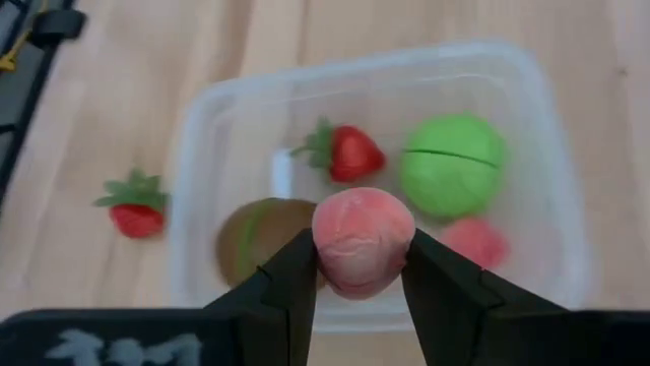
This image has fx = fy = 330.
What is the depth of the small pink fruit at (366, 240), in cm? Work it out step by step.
Physical size ≈ 3.2 cm
Edge pixels: (353, 188), (379, 291)
Apparent size = √((379 − 353)² + (291 − 188)²) = 106 px
Distance from the camera = focal length × physical size ÷ apparent size = 330 × 3.2 ÷ 106 = 10.0 cm
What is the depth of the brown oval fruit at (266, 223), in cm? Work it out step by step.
Physical size ≈ 4.9 cm
Edge pixels: (218, 264), (295, 199)
Apparent size = √((295 − 218)² + (264 − 199)²) = 101 px
Distance from the camera = focal length × physical size ÷ apparent size = 330 × 4.9 ÷ 101 = 16.0 cm
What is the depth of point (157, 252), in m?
0.215
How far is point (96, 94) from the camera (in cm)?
26.8
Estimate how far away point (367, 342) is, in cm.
17.3
